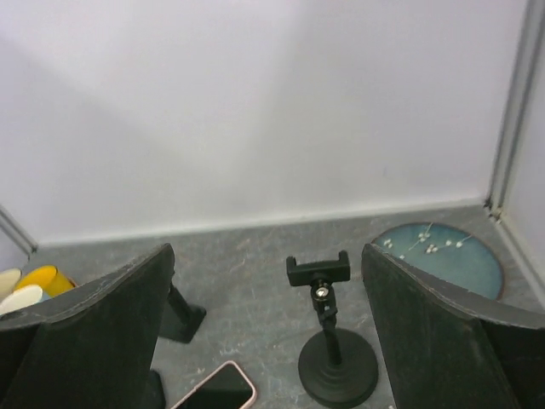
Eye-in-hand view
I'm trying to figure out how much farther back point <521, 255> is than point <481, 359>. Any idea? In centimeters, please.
49.8 cm
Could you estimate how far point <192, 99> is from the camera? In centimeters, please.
63.2 cm
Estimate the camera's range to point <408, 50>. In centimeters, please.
53.8 cm
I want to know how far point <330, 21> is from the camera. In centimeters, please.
52.4 cm
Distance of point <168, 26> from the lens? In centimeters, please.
55.6 cm
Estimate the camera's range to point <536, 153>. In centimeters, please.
53.2 cm
